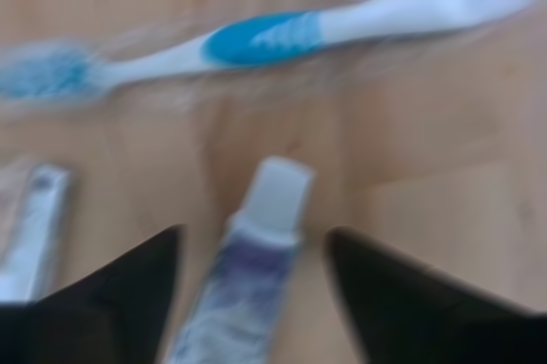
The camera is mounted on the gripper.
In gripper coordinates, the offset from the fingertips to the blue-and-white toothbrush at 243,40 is 0.7cm left, 6.1cm up and 0.7cm forward.
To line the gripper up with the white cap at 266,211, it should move 0.0cm right and 1.2cm up.
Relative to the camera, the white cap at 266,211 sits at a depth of 10.0cm.
